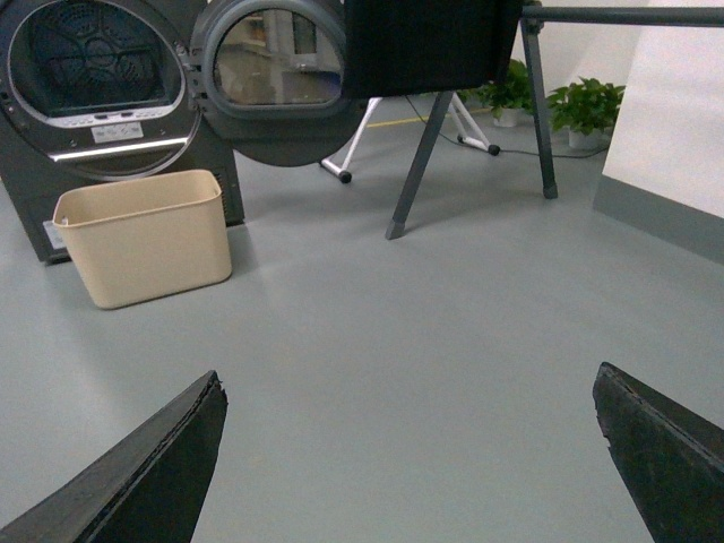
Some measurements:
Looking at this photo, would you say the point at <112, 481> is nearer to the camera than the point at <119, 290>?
yep
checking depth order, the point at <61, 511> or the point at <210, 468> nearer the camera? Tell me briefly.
The point at <61, 511> is nearer.
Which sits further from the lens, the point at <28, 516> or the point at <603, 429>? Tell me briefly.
The point at <603, 429> is the more distant one.
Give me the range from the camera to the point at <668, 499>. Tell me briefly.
I'd say 7.9 centimeters.
